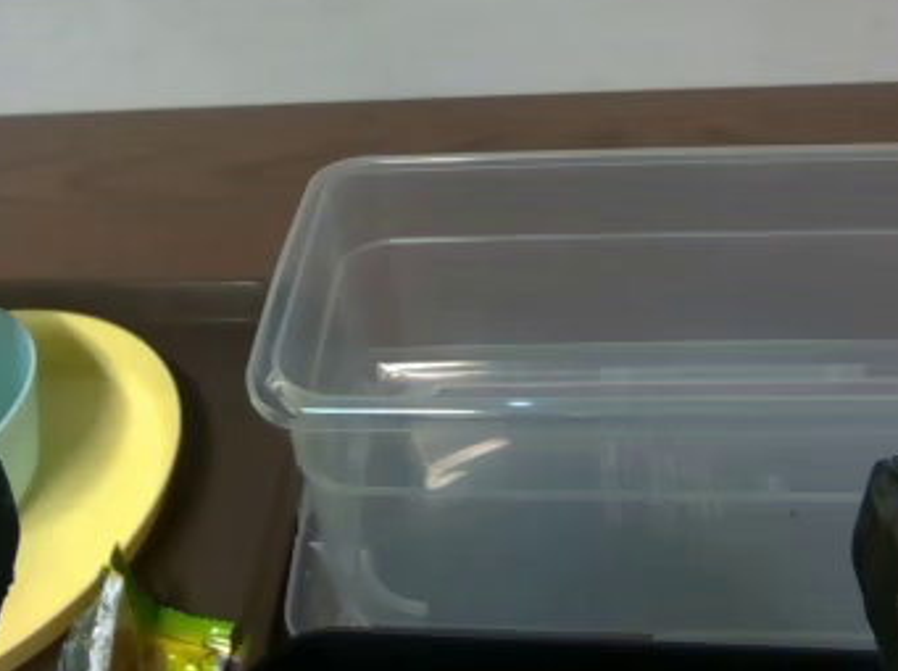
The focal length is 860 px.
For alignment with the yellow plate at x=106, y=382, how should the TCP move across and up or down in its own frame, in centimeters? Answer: 13.1 to the left, then 13.4 down
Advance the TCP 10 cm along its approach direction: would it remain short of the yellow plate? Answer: yes
